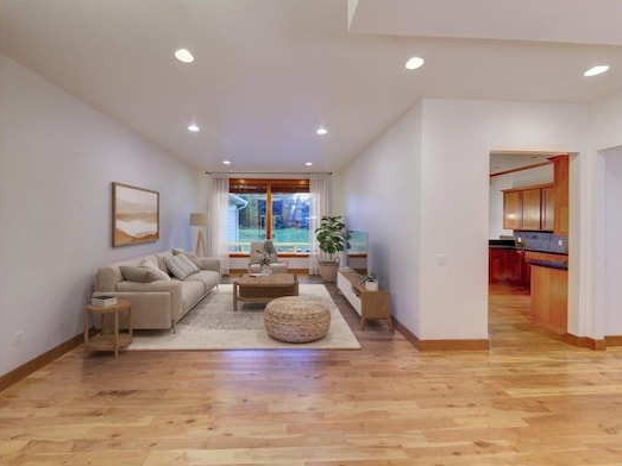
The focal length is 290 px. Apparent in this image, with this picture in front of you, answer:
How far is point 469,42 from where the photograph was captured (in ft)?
7.20

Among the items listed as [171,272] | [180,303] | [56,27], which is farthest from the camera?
[171,272]

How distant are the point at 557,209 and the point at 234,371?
14.2 feet

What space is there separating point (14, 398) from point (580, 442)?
4091mm

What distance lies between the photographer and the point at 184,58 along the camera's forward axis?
226cm

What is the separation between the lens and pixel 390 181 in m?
4.17

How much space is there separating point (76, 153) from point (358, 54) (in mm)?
3173

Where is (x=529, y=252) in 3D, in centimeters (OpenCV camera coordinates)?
(392, 34, 553)

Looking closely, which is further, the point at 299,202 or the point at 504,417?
the point at 299,202

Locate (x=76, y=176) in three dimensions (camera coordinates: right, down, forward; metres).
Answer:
(-2.67, -0.64, 3.08)

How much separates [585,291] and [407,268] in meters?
1.96

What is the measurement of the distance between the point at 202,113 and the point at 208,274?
9.62 feet

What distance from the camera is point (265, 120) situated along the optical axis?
145 inches

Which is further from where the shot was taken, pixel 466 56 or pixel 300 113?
pixel 300 113

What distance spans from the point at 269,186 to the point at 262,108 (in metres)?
4.58

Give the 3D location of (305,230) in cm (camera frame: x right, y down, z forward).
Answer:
(-22, -10, 809)

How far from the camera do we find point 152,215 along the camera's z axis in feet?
15.8

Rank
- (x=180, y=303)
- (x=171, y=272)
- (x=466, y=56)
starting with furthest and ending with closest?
(x=171, y=272) > (x=180, y=303) > (x=466, y=56)

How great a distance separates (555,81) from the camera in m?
2.89

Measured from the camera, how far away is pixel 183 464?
5.51ft

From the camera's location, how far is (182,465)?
1.67m

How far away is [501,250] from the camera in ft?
23.3

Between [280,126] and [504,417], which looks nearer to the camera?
[504,417]
